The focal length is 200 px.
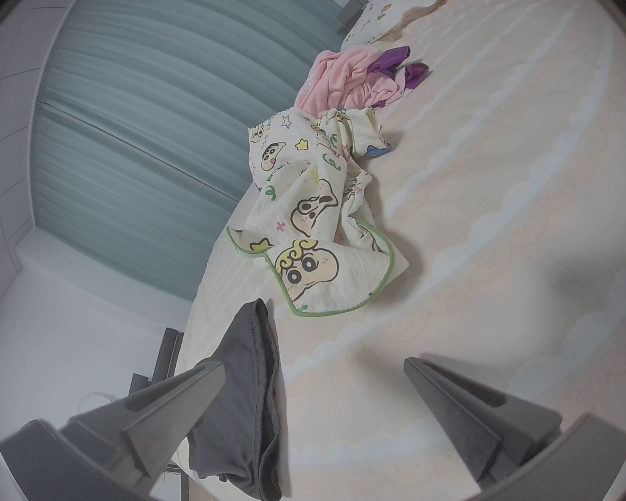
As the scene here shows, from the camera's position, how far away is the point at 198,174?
56.45 inches

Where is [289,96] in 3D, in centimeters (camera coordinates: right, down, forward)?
(-16.3, -110.5, 120.8)

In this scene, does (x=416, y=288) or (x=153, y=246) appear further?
(x=153, y=246)

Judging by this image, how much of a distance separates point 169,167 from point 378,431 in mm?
1916

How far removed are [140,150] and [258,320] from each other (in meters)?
1.870

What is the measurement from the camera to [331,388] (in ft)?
0.405

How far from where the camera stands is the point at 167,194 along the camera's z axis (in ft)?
4.815

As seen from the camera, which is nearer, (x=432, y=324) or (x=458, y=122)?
(x=432, y=324)

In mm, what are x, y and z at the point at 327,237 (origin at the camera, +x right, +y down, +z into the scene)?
(10, -9, 139)

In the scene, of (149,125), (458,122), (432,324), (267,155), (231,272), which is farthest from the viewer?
(149,125)

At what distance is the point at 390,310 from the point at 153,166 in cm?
195.2

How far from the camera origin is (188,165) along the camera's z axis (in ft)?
4.490

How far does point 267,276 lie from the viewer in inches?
12.04

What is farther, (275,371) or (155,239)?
(155,239)

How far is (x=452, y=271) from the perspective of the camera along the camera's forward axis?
0.325 ft

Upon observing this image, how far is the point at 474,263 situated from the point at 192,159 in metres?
1.793

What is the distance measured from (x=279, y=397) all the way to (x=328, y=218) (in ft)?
0.557

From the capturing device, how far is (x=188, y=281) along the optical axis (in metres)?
2.128

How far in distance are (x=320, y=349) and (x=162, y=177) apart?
1.903m

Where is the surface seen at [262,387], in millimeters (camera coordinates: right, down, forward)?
(-50, 134, 165)

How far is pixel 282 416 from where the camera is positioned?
0.142m

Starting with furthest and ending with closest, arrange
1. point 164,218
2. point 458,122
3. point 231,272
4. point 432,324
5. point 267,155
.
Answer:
point 164,218
point 231,272
point 267,155
point 458,122
point 432,324

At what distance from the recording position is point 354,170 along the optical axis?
0.665 feet
